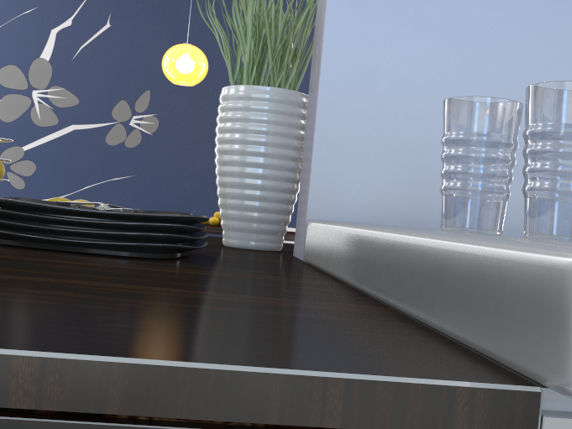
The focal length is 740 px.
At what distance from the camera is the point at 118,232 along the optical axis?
0.71 metres

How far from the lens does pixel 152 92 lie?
725cm

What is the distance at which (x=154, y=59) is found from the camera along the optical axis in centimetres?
725

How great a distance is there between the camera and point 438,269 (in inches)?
16.5

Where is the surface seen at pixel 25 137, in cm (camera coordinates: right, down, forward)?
(-248, -74, 712)

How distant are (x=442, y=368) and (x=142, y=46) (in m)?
7.28

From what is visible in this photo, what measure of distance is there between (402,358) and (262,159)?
0.81 metres

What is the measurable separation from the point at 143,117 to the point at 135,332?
7112 mm

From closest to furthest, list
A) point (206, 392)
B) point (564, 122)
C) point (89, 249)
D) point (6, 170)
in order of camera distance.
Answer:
point (206, 392)
point (564, 122)
point (89, 249)
point (6, 170)

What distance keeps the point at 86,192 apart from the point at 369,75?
257 inches

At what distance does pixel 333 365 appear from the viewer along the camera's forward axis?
29cm

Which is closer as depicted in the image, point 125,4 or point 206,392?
point 206,392

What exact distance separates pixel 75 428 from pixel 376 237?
0.35 m

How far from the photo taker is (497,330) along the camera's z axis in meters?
0.33

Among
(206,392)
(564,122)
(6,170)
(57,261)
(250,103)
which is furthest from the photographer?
(6,170)

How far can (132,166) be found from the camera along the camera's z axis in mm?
7231

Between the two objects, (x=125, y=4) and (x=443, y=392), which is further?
(x=125, y=4)

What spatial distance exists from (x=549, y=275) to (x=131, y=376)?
16 cm

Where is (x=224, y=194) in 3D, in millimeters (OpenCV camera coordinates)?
(-94, -31, 1138)

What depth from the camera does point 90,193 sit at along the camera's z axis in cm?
719

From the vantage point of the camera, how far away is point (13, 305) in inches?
14.3

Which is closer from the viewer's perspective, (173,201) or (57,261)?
(57,261)

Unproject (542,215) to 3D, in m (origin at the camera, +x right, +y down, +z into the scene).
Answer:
(0.19, 0.00, 0.56)
